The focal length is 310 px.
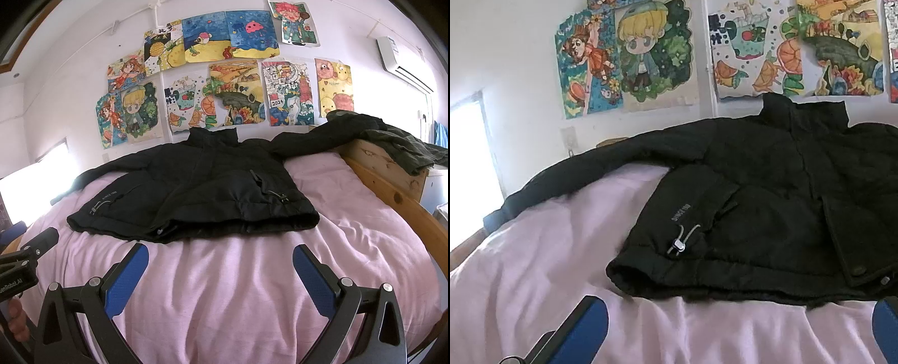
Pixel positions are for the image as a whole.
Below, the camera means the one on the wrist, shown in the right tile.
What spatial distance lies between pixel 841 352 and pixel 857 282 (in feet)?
0.241

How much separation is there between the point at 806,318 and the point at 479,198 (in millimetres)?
1408

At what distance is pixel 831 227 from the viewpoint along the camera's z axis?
0.921 ft

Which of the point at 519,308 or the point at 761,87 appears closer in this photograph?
the point at 519,308

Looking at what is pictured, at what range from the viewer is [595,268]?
295 mm

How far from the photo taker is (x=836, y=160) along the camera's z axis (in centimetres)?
49.0

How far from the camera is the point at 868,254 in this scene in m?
0.228

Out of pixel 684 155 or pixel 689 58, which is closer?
pixel 684 155

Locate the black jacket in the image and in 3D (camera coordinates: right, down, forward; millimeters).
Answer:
[817, 211], at (163, 32, 328)

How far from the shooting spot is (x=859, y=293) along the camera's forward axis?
0.203m

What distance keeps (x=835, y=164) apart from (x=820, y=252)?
0.280 meters

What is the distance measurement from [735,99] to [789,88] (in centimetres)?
16.0

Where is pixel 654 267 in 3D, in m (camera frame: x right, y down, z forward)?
(-0.019, 0.074, 0.264)

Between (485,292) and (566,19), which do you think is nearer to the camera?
(485,292)

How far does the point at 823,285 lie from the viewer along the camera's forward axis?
8.66 inches

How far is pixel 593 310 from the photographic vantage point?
107 mm

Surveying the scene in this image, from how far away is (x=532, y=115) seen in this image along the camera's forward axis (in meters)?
1.104

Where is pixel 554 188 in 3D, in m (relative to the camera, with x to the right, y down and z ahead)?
(-0.196, 0.008, 0.480)
